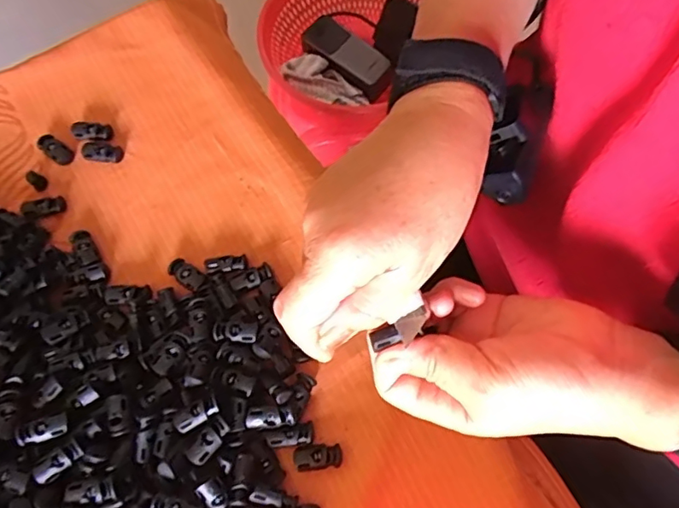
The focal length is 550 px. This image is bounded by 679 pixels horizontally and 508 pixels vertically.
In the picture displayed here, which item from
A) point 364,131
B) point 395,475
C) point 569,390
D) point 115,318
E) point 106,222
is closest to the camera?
point 569,390

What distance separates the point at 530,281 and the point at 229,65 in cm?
29.0

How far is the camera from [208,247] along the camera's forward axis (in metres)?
0.387

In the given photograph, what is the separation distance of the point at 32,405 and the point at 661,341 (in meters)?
0.345

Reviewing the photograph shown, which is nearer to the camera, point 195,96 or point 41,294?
point 41,294

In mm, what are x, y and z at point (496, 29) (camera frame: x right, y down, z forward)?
(86, -123, 295)

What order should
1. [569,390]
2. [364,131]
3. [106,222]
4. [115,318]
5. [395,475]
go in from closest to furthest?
1. [569,390]
2. [395,475]
3. [115,318]
4. [106,222]
5. [364,131]

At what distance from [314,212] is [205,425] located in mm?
143

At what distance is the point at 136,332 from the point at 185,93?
7.58 inches

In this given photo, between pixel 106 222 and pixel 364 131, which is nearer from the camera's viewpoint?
pixel 106 222

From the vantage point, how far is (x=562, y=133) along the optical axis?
0.315 m

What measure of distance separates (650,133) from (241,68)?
32.0 cm

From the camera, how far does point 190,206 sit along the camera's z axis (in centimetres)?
40.2

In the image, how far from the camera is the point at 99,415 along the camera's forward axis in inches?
13.11

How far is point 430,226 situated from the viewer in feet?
0.823

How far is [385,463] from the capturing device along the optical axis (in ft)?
1.059

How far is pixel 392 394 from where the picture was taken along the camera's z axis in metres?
0.299

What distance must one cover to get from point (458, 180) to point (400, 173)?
27 mm

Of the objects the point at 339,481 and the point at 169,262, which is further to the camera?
the point at 169,262

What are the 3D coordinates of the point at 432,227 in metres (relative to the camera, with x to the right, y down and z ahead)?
(0.043, -0.012, 0.251)

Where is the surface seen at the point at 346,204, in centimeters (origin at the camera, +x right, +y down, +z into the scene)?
(0.4, -2.3, 25.4)

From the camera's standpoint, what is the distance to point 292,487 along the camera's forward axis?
1.064ft

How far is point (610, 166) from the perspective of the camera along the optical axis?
27.1 centimetres
